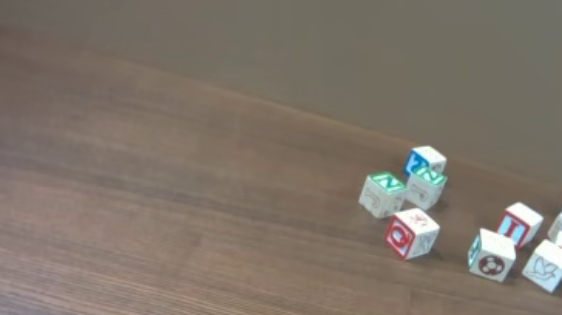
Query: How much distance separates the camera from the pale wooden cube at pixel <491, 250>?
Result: roughly 41.9cm
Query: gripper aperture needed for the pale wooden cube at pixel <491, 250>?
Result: roughly 3.7cm
